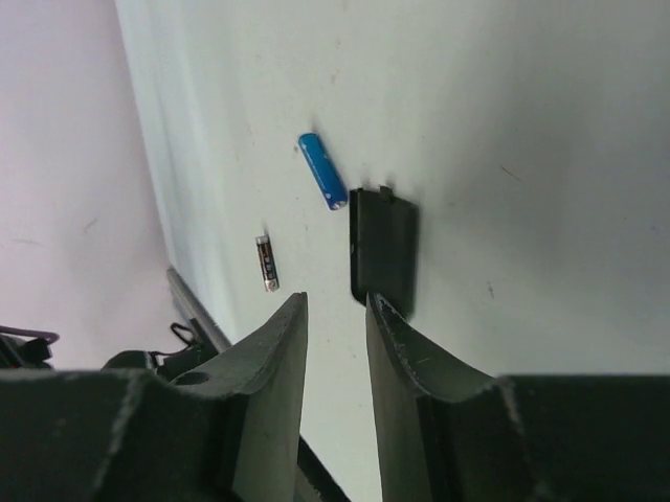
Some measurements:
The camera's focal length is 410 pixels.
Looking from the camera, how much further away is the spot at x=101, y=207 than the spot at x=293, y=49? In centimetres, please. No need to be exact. 52 centimeters
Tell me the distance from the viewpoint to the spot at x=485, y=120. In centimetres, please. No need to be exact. 13 centimeters
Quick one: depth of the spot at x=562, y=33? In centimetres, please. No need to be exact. 10 centimeters
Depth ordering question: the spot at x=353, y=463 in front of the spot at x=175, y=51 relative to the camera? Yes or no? yes
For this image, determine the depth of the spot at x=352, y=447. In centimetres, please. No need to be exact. 28 centimeters
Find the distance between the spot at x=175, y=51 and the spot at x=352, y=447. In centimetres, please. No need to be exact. 40 centimeters
